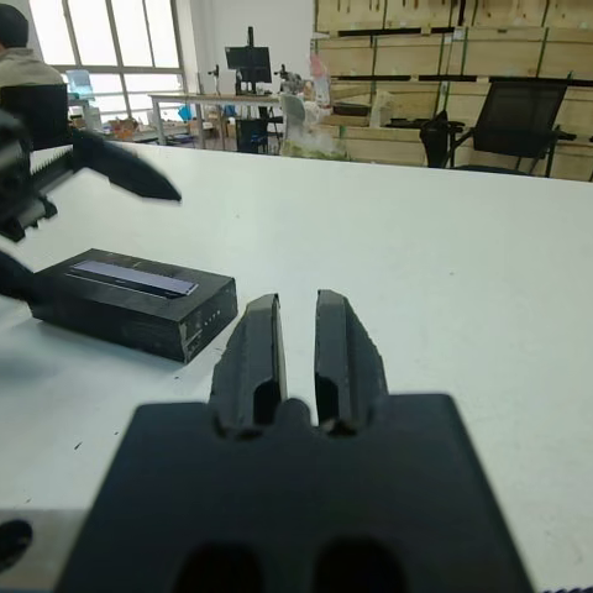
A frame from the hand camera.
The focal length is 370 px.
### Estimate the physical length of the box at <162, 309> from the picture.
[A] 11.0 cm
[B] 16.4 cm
[A]

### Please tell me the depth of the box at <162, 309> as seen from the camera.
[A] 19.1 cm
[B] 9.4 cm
[A]

